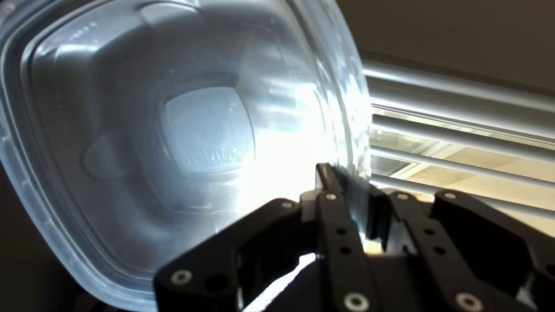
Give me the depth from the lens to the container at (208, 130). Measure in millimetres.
Looks like 219 millimetres.

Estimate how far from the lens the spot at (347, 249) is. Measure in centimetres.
Estimated at 8.9 centimetres.

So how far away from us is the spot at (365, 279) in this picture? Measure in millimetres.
It's about 75 millimetres away.

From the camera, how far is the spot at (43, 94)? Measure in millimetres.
I'd say 170 millimetres.

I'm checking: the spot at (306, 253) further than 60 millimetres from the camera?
Yes

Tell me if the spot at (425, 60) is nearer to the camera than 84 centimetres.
Yes

